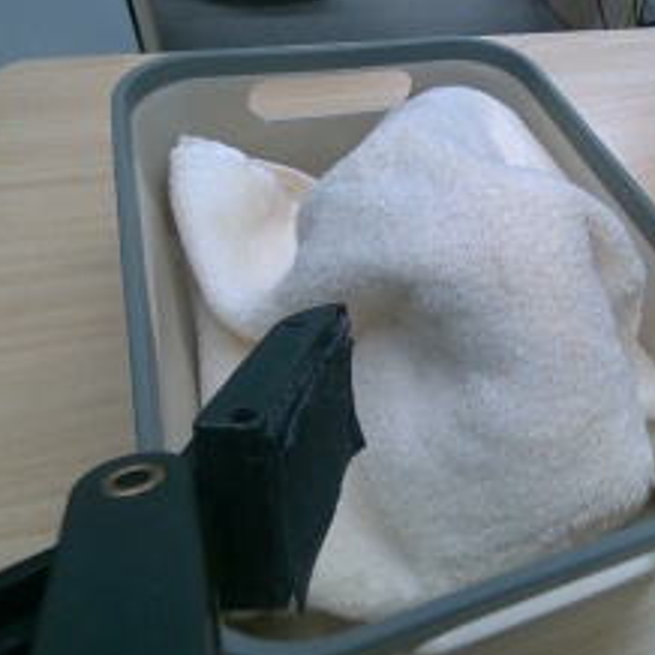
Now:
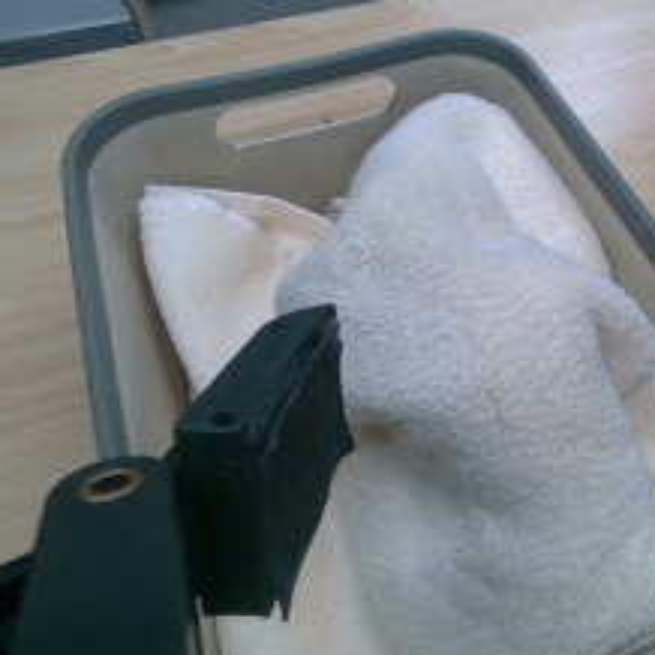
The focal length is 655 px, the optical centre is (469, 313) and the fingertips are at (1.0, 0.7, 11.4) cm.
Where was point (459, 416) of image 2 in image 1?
[467, 279]
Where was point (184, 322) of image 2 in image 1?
[205, 246]
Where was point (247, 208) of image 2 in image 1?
[270, 169]
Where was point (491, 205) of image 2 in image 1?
[497, 156]
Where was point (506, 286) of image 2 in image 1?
[514, 183]
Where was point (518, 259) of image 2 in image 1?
[523, 172]
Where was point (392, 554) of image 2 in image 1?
[390, 427]
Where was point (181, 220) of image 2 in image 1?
[210, 163]
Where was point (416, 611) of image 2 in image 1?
[410, 475]
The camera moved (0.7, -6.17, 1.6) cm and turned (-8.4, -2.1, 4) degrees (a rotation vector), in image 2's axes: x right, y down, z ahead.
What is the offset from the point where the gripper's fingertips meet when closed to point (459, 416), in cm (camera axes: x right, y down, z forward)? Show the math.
Match in image 1: (467, 279)
Lens distortion: small
Without the rotation = (467, 279) rotated by (8.4, 2.1, -4) degrees = (485, 181)
Shift in y = 181 - 416 = -235 px
Pixels from centre = 181 - 313 = -132 px
Depth = (focal length * move down - pixels from centre * move ahead) / shift = (655 * (-6.17) - (-132) * 1.6) / (-235) = (-4041.35 - (-211.2)) / (-235) = -3830.15 / (-235) = 16.3 cm
Right of the camera = (x - centre x) * depth / focal length = (459 - 469) * 16.3 / 655 = -0.2 cm
Down from the camera = (y - centre y) * depth / focal length = (416 - 313) * 16.3 / 655 = 2.6 cm
Offset = (right, down, depth) - fingertips = (-0.2, 2.6, 16.3) - (1.0, 0.7, 11.4) = (-1.2, 1.9, 4.9) cm
Is that point where the fingertips would close? no
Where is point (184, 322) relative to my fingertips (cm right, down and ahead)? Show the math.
Match in image 1: (205, 246)
Lens distortion: small
Without the rotation = (205, 246) rotated by (8.4, 2.1, -4) degrees = (219, 167)
Shift in y = 167 - 322 = -155 px
Pixels from centre = 167 - 313 = -146 px
Depth = (focal length * move down - pixels from centre * move ahead) / shift = (655 * (-6.17) - (-146) * 1.6) / (-155) = (-4041.35 - (-233.6)) / (-155) = -3807.75 / (-155) = 24.6 cm
Right of the camera = (x - centre x) * depth / focal length = (184 - 469) * 24.6 / 655 = -10.7 cm
Down from the camera = (y - centre y) * depth / focal length = (322 - 313) * 24.6 / 655 = 0.3 cm
Offset = (right, down, depth) - fingertips = (-10.7, 0.3, 24.6) - (1.0, 0.7, 11.4) = (-11.7, -0.4, 13.2) cm
Is that point where the fingertips would close? no
